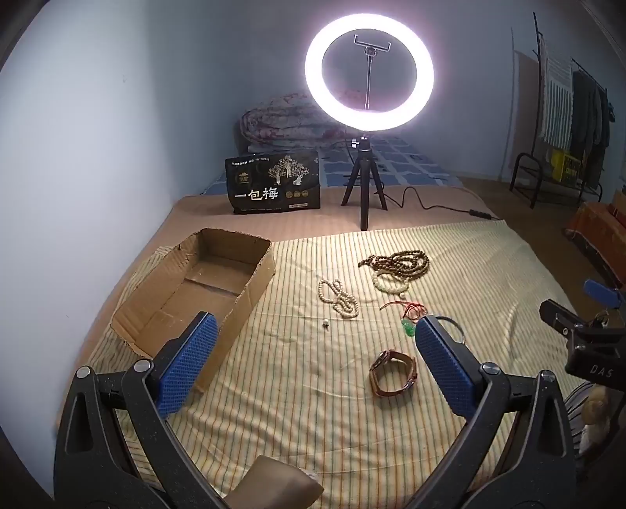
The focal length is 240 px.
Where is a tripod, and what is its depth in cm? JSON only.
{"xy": [364, 166], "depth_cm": 49.3}
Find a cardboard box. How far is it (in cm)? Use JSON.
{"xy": [220, 273], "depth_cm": 40.6}
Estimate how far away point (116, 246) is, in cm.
40.8
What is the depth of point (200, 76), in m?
0.69
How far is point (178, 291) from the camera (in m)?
0.37
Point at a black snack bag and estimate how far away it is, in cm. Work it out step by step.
Location: (261, 183)
Endpoints: (270, 153), (275, 211)
Apparent size = √((275 − 270)² + (211 − 153)²) = 58 px
True size ≈ 14.5 cm
Distance = focal length × true size ÷ apparent size = 240 × 14.5 ÷ 58 = 60.0 cm
